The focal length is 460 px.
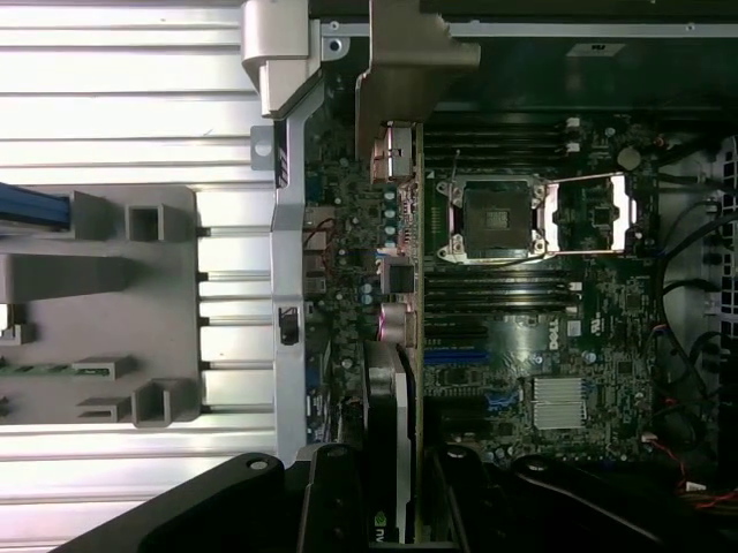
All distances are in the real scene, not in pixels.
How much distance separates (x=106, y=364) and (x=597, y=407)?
422mm

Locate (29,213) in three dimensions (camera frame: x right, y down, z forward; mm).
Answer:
(-238, -48, 316)

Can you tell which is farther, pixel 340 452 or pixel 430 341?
pixel 430 341

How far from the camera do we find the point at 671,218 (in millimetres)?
395

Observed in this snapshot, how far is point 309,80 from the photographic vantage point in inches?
9.38

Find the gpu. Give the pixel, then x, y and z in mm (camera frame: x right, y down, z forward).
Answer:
[388,387], at (6, 30, 128)

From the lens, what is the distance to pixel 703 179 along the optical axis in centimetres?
40.2

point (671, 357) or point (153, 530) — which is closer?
point (153, 530)

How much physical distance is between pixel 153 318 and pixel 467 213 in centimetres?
28.8

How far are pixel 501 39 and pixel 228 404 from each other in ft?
1.157

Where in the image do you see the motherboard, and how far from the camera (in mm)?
(519, 346), 392 mm

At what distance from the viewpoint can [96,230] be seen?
1.250 ft

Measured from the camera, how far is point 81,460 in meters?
0.408

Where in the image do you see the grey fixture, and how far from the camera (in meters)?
[105, 312], 0.398 meters

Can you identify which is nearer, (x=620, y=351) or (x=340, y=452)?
(x=340, y=452)

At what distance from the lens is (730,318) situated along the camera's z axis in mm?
393

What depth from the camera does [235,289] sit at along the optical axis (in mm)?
403

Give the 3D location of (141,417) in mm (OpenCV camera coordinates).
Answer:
(-184, 110, 365)

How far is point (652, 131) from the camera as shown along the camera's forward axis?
388 mm

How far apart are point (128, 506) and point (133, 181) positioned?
29.3 centimetres
